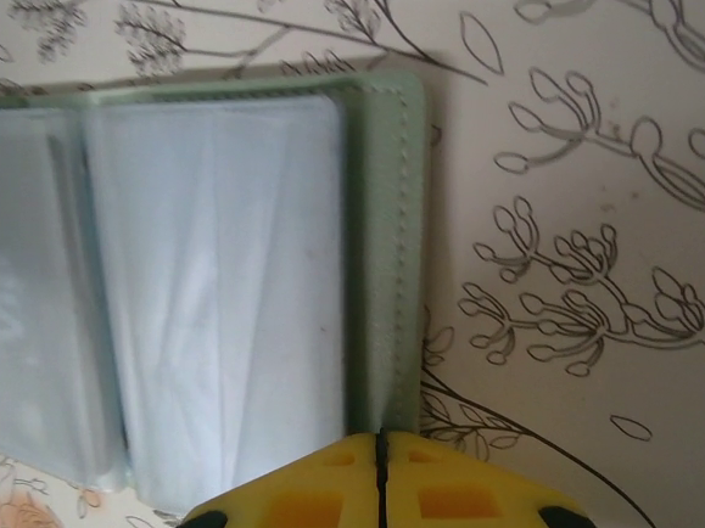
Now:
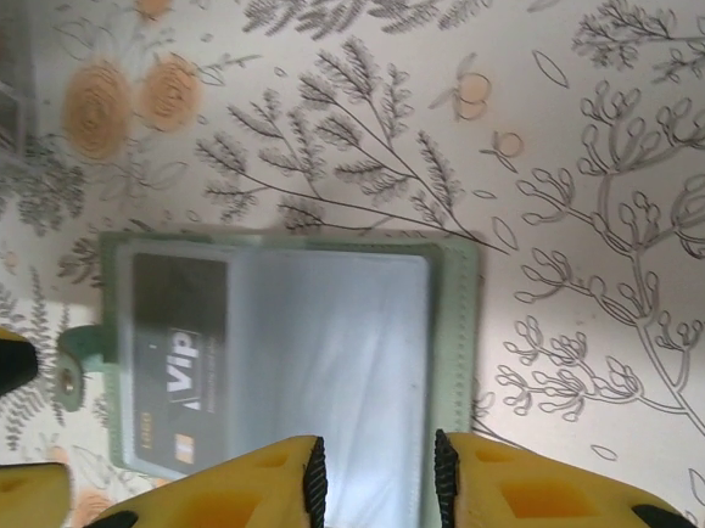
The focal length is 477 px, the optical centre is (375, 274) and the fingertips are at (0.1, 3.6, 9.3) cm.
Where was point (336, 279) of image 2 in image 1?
[197, 153]
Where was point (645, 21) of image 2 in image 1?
out of view
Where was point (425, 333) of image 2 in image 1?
[339, 237]
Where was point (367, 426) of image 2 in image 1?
[259, 391]
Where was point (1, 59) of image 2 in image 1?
out of view
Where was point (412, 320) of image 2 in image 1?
[314, 217]
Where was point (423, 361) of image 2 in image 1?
[337, 285]
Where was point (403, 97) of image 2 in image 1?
out of view
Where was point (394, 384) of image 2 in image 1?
[292, 324]
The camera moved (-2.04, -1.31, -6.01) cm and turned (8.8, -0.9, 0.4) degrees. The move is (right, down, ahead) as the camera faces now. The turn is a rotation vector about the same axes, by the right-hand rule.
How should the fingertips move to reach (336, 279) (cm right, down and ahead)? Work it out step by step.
Match in image 1: (197, 153)
Lens distortion: small
Corrected for the turn = (197, 153) rotated by (-8.8, 0.9, -0.4) degrees = (209, 230)
Shift in x = 209 − 336 = -127 px
Pixels from centre = 209 − 375 = -166 px
Depth = (focal length × move right − pixels from centre × move ahead) / shift = (477 × (-2.04) − (-166) × (-6.01)) / (-127) = (-973.08 − 997.66) / (-127) = -1970.74 / (-127) = 15.5 cm
Right of the camera = (x − centre x) × depth / focal length = (336 − 375) × 15.5 / 477 = -1.3 cm
Down from the camera = (y − centre y) × depth / focal length = (279 − 274) × 15.5 / 477 = 0.2 cm
From the fingertips = (right, down, depth) − fingertips = (-1.3, 0.2, 15.5) − (0.1, 3.6, 9.3) = (-1.4, -3.4, 6.2) cm
Between the fingers? no
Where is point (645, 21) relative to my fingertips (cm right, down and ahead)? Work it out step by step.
Match in image 1: out of view, so can't triangulate
Depth by eye ≈ 12.3 cm
Right of the camera ≈ 7.1 cm
Down from the camera ≈ -6.6 cm
From the fingertips = (right, down, depth) − fingertips = (7.1, -6.6, 12.3) − (0.1, 3.6, 9.3) = (7.0, -10.2, 3.0) cm
Between the fingers? no
